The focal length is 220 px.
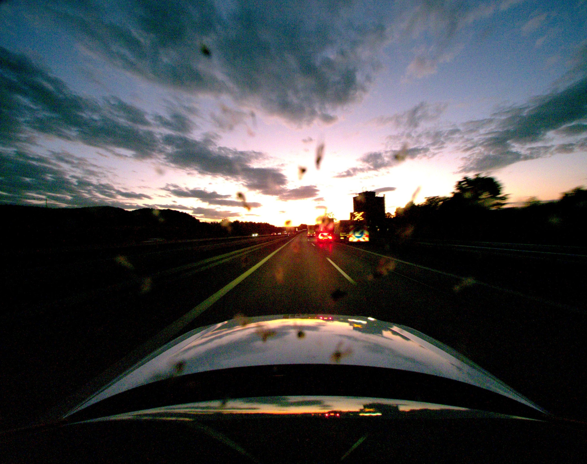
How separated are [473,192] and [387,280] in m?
47.7

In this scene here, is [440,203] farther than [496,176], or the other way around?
[440,203]

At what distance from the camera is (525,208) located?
57.5m

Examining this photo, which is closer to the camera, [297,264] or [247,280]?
[247,280]

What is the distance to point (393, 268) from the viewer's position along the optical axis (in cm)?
905

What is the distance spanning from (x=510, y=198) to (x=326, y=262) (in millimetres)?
45753

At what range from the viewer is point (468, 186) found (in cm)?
4374

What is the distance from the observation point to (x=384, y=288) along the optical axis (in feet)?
19.0

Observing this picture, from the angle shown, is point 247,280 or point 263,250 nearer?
point 247,280

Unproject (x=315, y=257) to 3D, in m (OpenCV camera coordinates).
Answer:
(1.09, 1.61, 13.65)

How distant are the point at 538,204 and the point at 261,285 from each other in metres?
91.1

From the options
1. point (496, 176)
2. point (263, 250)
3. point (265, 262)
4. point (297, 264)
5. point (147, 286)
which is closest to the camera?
point (147, 286)

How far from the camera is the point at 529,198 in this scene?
6457cm

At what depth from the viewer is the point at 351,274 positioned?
25.6 feet

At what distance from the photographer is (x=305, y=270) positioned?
29.1 ft

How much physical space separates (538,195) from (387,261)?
84.1 meters

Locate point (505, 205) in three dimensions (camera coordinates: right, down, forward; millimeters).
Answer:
(38099, -4600, 40323)

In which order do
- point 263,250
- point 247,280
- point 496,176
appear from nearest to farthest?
point 247,280, point 263,250, point 496,176

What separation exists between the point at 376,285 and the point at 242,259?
8.67 metres

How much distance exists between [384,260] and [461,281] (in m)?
5.10

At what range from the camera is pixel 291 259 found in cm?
1272

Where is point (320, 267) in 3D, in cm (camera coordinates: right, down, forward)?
(97, 157, 939)

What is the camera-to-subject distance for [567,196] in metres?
44.8
